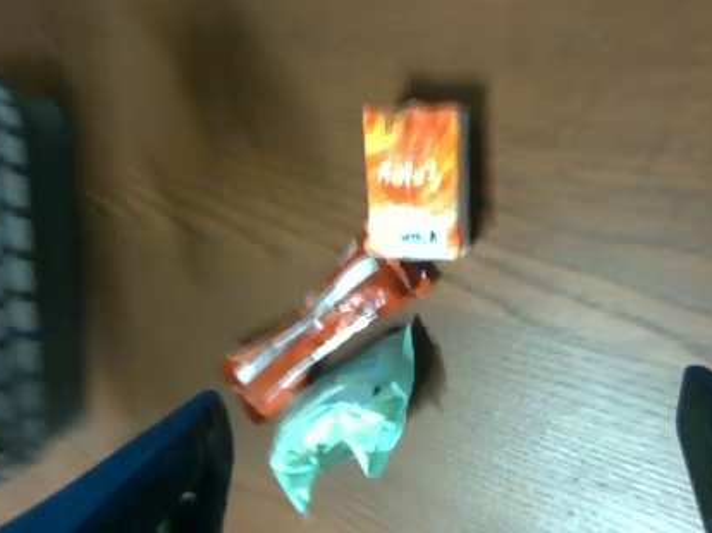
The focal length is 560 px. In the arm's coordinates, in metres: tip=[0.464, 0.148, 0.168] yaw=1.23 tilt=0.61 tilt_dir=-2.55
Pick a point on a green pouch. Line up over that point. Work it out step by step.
Green pouch: pixel (343, 423)
Spot straight below the gripper: (636, 272)
Offset right in the image ≈ -0.137 m
Offset up in the image ≈ -0.087 m
Image right, in the arm's axes = (cos(yaw), sin(yaw)) = (cos(1.23), sin(1.23)) = (0.334, 0.942)
Image up, in the arm's axes = (-sin(yaw), cos(yaw)) = (-0.942, 0.334)
Move = offset right · image right + offset up · image up = -0.137 · (0.334, 0.942) + (-0.087) · (-0.942, 0.334) = (0.036, -0.158) m
Goal = tip + move = (0.464, 0.148) + (0.036, -0.158) = (0.500, -0.010) m
Distance to move = √(0.036² + (-0.158)²) = 0.162 m
Lined up already (within 0.02 m)? 0.162 ≥ 0.02, so no
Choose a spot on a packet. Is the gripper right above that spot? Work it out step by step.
Packet: pixel (415, 136)
Spot straight below the gripper: (636, 272)
Offset right in the image ≈ -0.097 m
Offset up in the image ≈ 0.061 m
Image right, in the arm's axes = (cos(yaw), sin(yaw)) = (cos(1.23), sin(1.23)) = (0.334, 0.942)
Image up, in the arm's axes = (-sin(yaw), cos(yaw)) = (-0.942, 0.334)
Move = offset right · image right + offset up · image up = -0.097 · (0.334, 0.942) + 0.061 · (-0.942, 0.334) = (-0.090, -0.071) m
Goal = tip + move = (0.464, 0.148) + (-0.090, -0.071) = (0.374, 0.077) m
Distance to move = √((-0.090)² + (-0.071)²) = 0.115 m
Lined up (within 0.02 m)? 0.115 ≥ 0.02, so no
